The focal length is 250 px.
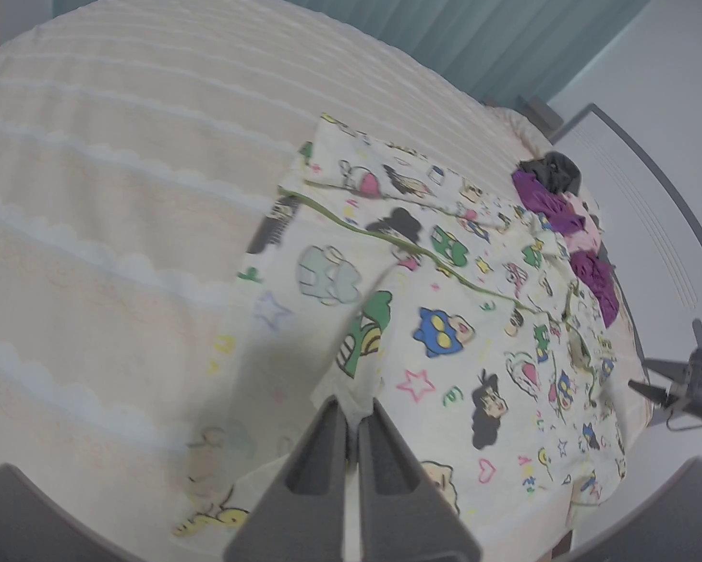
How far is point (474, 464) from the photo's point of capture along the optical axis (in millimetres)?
147

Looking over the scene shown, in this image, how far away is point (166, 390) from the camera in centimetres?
10.0

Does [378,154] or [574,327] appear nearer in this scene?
[378,154]

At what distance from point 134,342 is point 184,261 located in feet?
0.175

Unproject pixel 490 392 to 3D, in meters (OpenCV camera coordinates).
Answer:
(0.115, 0.094, 0.182)

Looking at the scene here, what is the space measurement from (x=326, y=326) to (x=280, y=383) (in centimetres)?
4.3

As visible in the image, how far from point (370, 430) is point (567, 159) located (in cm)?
92.2

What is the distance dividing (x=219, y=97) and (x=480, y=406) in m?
0.376

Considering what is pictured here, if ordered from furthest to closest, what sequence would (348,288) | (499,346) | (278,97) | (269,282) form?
(278,97) → (499,346) → (348,288) → (269,282)

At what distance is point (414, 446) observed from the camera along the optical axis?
0.446ft

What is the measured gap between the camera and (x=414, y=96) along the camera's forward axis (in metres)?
0.473

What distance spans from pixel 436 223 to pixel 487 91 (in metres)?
1.629

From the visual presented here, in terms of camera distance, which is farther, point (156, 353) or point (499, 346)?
point (499, 346)

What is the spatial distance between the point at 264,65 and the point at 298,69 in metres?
0.058

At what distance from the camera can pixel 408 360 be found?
161mm

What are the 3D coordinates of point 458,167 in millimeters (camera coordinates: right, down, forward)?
(178, -186, 370)

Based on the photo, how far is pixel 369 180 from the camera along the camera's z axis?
20.6cm

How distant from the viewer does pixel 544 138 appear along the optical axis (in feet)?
3.138

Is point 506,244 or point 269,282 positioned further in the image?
point 506,244

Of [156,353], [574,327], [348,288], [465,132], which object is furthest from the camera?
[465,132]

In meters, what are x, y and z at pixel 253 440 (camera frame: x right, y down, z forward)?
(-0.047, 0.077, 0.104)

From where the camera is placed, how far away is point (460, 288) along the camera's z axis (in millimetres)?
219

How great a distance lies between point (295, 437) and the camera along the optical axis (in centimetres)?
11.4
